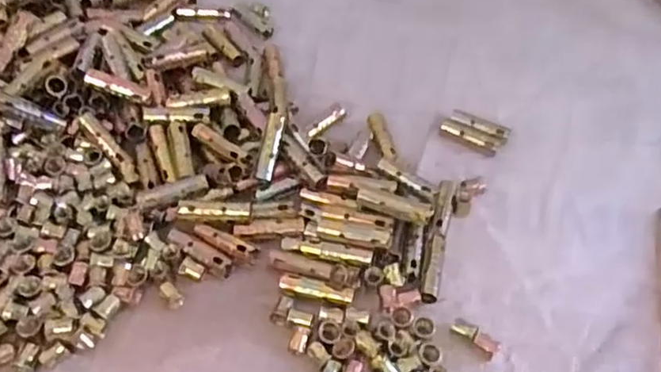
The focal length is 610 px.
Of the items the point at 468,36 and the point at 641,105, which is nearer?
the point at 641,105

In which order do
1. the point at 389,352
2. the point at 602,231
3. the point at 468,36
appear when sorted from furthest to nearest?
the point at 468,36 > the point at 602,231 > the point at 389,352

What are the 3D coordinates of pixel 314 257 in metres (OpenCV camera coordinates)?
(-0.009, 0.039, 0.340)

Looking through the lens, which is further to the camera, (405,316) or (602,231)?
(602,231)

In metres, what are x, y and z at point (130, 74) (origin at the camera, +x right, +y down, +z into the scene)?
(-0.133, -0.074, 0.408)

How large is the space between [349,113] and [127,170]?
0.150 metres

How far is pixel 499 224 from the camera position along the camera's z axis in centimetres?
37.5

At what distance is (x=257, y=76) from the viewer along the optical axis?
1.417 feet

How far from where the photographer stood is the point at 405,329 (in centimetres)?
32.0

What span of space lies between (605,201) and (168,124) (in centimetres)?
27.6

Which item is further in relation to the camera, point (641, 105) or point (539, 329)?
point (641, 105)

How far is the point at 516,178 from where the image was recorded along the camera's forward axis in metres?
0.396

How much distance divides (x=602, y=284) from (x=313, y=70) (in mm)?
240

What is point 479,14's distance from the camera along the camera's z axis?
0.480 meters

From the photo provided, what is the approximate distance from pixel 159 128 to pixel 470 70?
224 millimetres

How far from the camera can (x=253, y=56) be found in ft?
1.453

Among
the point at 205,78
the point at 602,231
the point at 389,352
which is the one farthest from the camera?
the point at 205,78

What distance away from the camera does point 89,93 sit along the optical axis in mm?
393

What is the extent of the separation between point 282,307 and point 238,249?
4.0 centimetres

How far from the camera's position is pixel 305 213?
1.183 ft

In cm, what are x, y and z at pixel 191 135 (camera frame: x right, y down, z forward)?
(-8.6, -3.1, 38.0)

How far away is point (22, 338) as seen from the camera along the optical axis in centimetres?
30.3

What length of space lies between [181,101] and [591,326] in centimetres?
27.6
